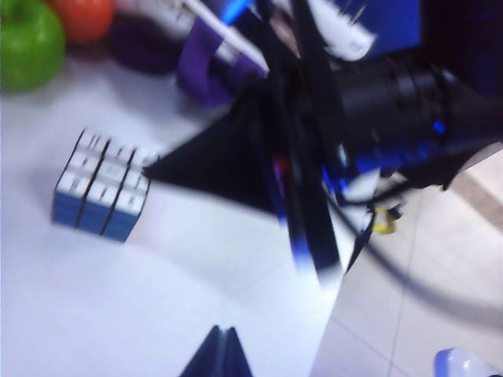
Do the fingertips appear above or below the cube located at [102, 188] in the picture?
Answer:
below
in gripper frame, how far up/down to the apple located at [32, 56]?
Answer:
0.035 m up
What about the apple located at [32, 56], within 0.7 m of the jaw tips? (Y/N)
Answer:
Y
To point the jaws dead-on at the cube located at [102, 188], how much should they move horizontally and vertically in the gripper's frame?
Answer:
0.100 m left and 0.041 m down
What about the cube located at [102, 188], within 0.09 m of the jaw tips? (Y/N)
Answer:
N
